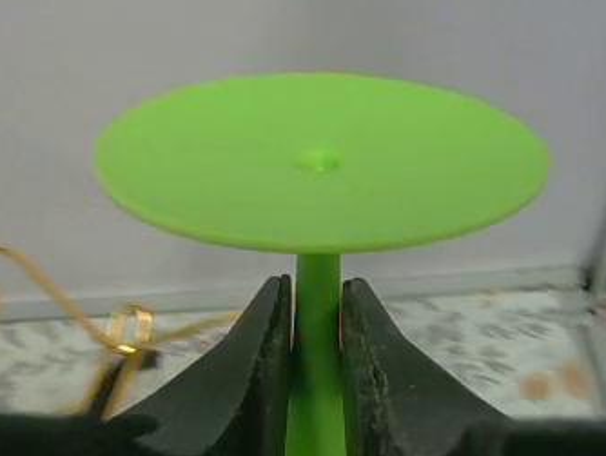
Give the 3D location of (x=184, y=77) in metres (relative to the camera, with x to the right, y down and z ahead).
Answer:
(-0.093, -0.118, 0.555)

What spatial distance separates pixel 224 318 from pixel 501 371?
0.27 m

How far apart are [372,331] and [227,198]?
1.19 inches

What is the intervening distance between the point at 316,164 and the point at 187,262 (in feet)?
2.05

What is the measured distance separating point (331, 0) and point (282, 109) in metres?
0.40

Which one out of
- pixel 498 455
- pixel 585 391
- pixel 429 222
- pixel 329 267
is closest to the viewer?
pixel 498 455

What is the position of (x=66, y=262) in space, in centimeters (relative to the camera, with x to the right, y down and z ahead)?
(-23.9, 3.5, 72.5)

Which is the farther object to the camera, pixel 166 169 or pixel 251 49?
pixel 251 49

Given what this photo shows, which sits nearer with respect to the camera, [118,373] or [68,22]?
[118,373]

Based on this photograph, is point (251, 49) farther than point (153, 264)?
No

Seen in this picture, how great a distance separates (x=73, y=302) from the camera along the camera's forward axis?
754 millimetres

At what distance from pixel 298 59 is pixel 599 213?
0.34 meters

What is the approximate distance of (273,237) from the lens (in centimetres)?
9.8

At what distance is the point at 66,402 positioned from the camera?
67.2 cm

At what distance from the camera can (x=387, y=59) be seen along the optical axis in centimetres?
54.3

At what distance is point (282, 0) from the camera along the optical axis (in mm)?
506

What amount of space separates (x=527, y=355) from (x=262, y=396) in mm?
612

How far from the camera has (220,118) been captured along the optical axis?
12.8 centimetres

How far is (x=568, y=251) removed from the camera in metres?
0.72

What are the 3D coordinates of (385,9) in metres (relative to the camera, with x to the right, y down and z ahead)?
(0.060, -0.159, 0.512)

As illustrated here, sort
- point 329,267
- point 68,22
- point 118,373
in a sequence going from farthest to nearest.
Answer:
1. point 68,22
2. point 118,373
3. point 329,267

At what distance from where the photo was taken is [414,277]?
2.412 ft

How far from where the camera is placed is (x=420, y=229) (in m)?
0.10
